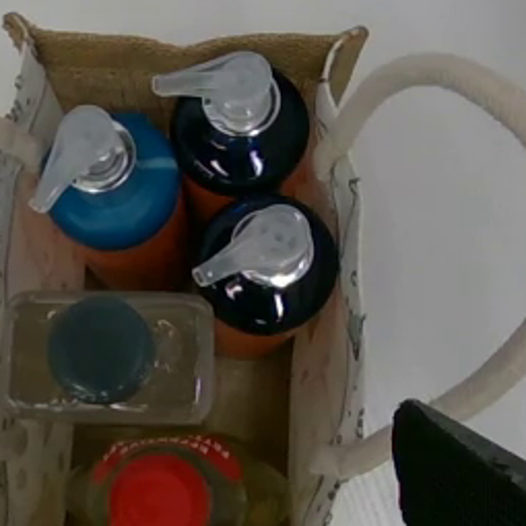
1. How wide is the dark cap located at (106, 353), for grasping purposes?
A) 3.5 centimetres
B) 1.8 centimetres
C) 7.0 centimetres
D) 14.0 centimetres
A
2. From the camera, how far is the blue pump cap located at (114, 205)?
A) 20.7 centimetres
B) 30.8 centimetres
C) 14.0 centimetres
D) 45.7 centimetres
B
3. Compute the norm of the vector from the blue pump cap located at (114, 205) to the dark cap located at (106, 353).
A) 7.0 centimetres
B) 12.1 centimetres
A
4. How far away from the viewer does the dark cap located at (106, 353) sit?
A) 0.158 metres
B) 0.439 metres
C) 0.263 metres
C
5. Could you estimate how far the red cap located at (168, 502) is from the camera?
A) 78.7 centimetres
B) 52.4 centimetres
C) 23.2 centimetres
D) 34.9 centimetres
C
